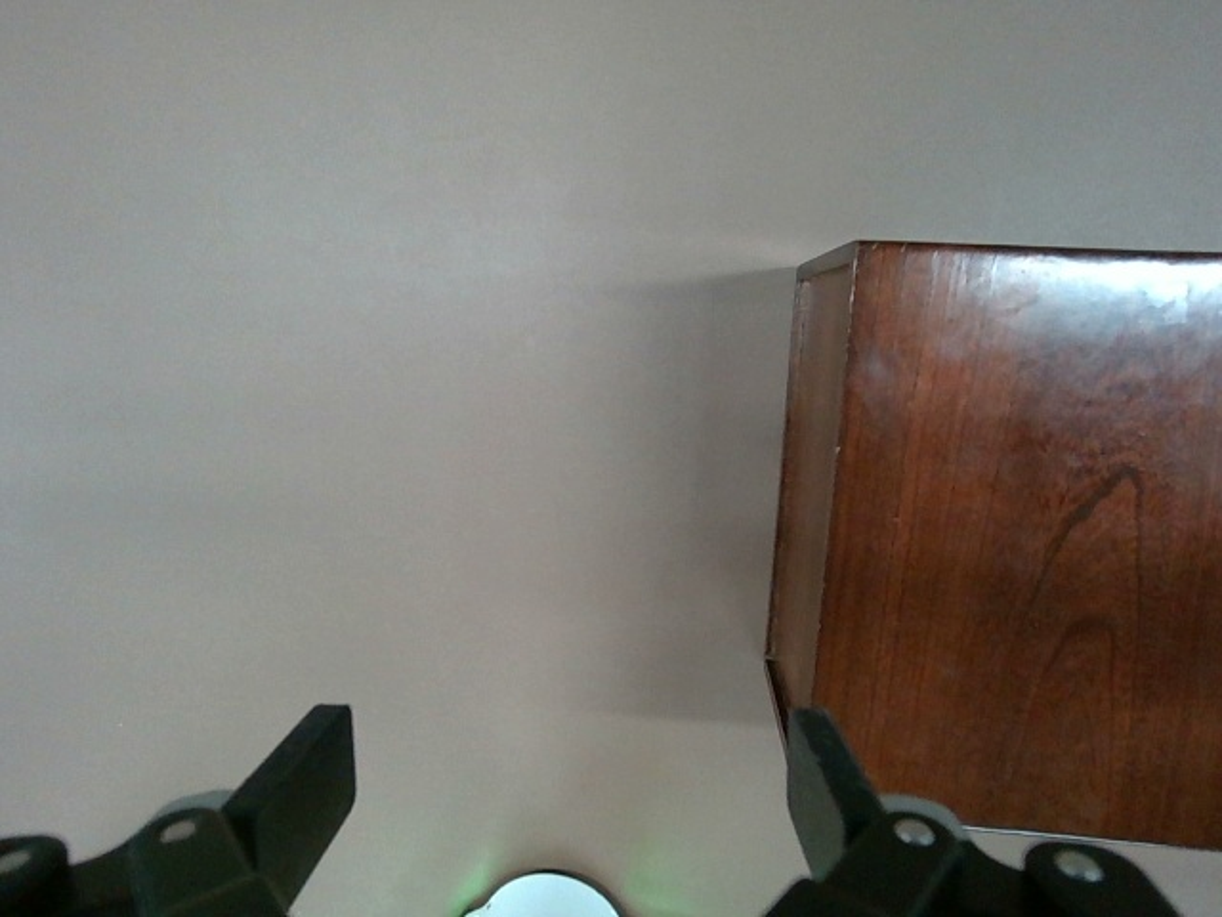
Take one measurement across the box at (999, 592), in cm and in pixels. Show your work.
Physical span ~ 33.8 cm
Edge pixels: (990, 825), (1013, 248)
Span in the image = sqrt((1013 - 990)**2 + (825 - 248)**2) = 577 px
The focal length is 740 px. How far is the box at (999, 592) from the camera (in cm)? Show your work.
Depth = focal length * physical span / span in the image = 740 * 33.8 / 577 = 43.3 cm
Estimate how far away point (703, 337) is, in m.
0.61
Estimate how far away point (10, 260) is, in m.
0.65
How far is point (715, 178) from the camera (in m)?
0.59
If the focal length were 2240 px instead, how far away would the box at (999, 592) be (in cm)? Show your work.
Depth = focal length * physical span / span in the image = 2240 * 33.8 / 577 = 131.2 cm
